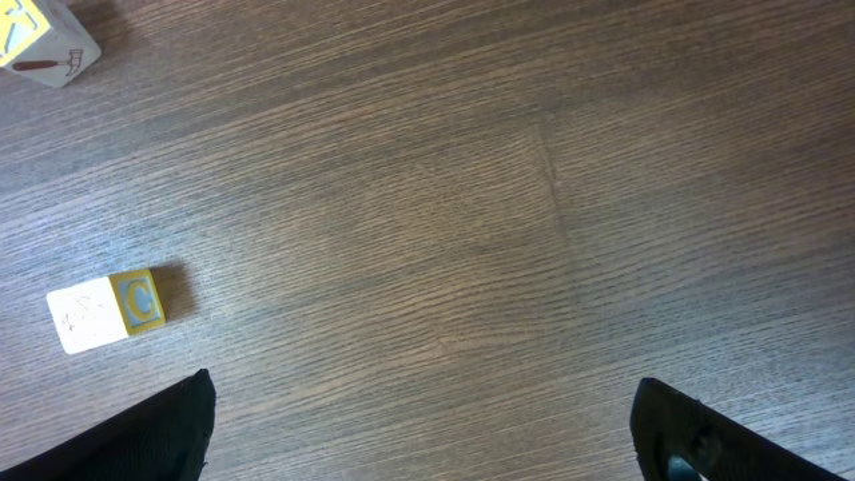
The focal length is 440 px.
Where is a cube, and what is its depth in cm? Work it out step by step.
Pixel: (104, 309)
Opposite edges: (97, 279), (115, 339)
Apparent size = √((115 − 97)² + (339 − 279)²) = 63 px
Physical size ≈ 2.8 cm
Distance = focal length × physical size ÷ apparent size = 440 × 2.8 ÷ 63 = 19.6 cm
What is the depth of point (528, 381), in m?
0.22
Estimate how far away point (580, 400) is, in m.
0.22
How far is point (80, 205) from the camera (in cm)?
22.2
